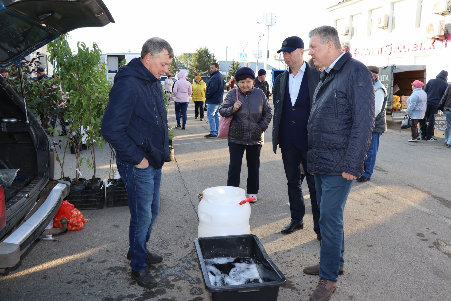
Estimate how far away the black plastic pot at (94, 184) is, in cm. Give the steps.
Edges: (85, 185), (103, 182)
Physical span ≈ 24.4 cm
Span in pixels = sqrt((103 - 85)^2 + (185 - 182)^2) = 18 px
Focal length ≈ 370 px
Depth = focal length * physical span / span in pixels = 370 * 24.4 / 18 = 501.6 cm
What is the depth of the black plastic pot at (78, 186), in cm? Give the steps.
Edges: (70, 186), (85, 185)
Physical span ≈ 20.7 cm
Span in pixels = sqrt((85 - 70)^2 + (186 - 185)^2) = 15 px
Depth = focal length * physical span / span in pixels = 370 * 20.7 / 15 = 510.6 cm
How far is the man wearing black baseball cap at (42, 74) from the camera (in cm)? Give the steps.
Edges: (40, 67), (40, 79)
Physical span ≈ 18.9 cm
Span in pixels = 79 - 67 = 12 px
Depth = focal length * physical span / span in pixels = 370 * 18.9 / 12 = 582.7 cm
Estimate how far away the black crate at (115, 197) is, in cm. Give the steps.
Edges: (106, 196), (127, 196)
Physical span ≈ 30.2 cm
Span in pixels = 127 - 106 = 21 px
Depth = focal length * physical span / span in pixels = 370 * 30.2 / 21 = 532.1 cm
